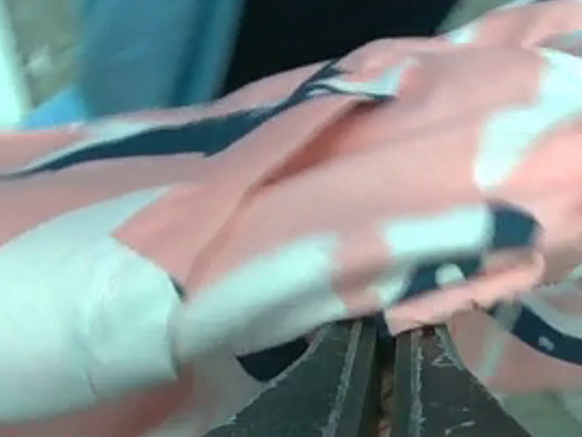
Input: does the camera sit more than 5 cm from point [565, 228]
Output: yes
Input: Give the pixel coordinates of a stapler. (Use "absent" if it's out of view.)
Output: absent
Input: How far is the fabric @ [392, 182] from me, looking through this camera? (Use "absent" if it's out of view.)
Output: 13.1 cm
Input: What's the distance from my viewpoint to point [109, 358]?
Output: 13.5 cm
